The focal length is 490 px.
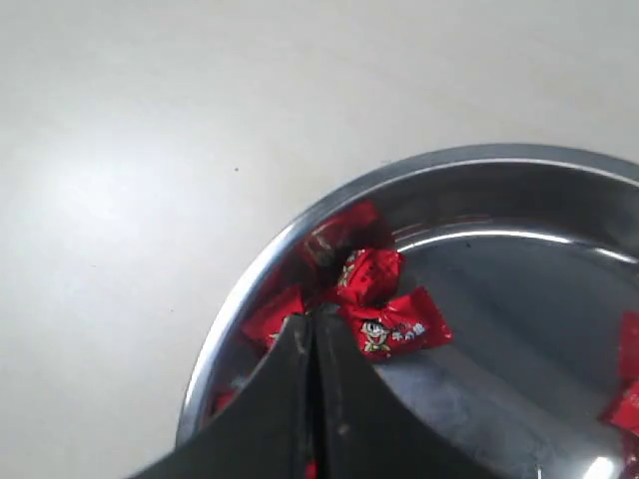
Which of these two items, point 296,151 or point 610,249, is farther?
point 296,151

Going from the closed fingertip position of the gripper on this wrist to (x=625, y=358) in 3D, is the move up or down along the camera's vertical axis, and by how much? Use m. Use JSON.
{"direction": "down", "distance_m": 0.021}

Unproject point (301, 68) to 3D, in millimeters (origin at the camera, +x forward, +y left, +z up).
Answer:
(259, 9, 79)

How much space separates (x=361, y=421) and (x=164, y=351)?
7.00 inches

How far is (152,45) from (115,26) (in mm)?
31

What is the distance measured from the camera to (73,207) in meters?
0.26

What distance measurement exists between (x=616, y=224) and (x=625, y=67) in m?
0.08

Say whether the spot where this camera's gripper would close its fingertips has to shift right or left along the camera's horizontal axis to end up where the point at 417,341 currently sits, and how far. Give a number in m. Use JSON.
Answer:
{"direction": "right", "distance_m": 0.040}

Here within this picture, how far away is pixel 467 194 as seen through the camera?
7.88 inches

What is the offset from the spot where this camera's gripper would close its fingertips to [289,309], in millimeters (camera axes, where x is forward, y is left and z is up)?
(76, 11, -4)

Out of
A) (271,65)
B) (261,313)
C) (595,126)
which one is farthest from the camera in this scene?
(271,65)

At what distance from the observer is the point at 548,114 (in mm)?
226

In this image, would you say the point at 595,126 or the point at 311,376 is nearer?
the point at 311,376

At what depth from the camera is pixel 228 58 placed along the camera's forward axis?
27.1cm

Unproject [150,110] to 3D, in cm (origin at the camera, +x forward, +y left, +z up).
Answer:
(27.1, 9.2, 6.0)

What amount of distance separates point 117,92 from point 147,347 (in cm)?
14.4

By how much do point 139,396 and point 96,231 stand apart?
0.09m

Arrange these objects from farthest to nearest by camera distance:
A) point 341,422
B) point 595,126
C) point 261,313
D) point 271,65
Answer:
point 271,65, point 595,126, point 261,313, point 341,422

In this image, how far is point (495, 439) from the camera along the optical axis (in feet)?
0.63

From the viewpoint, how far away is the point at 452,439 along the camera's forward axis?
0.19 meters

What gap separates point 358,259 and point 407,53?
0.11 m

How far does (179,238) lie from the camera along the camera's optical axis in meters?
0.25

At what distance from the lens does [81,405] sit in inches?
9.04

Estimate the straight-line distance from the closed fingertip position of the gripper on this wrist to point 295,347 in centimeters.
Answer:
2.4

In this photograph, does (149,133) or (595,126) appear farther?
(149,133)

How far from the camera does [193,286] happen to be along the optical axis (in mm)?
237

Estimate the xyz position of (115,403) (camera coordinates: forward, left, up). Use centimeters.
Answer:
(22.7, 9.3, -8.4)
